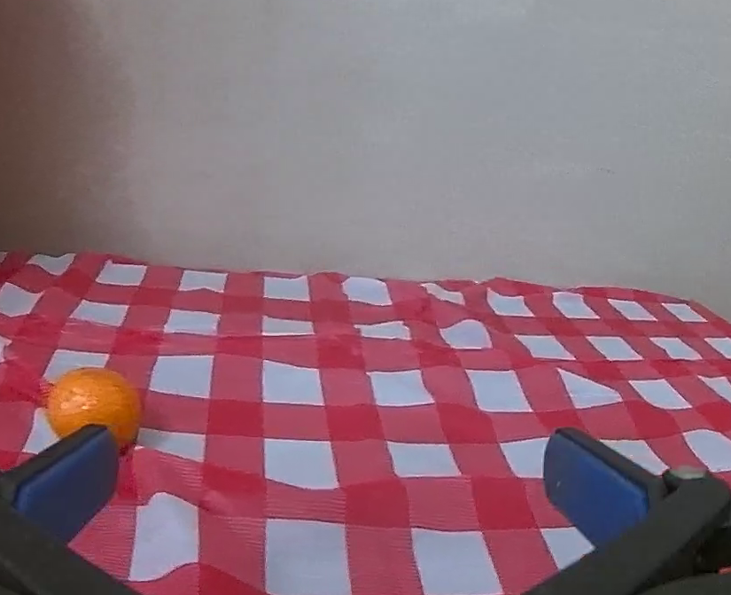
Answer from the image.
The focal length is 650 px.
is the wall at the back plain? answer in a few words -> yes, it's plain
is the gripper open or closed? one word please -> open
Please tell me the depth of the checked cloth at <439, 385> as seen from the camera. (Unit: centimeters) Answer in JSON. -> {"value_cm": 34.6}
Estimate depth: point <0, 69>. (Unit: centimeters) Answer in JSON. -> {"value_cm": 39.4}
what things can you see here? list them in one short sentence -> there's an orange fruit, a red and white checked cloth, a pale wall and the gripper's two fingers with blue pads.
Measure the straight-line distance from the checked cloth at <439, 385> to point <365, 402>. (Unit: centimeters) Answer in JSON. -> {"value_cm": 4.5}
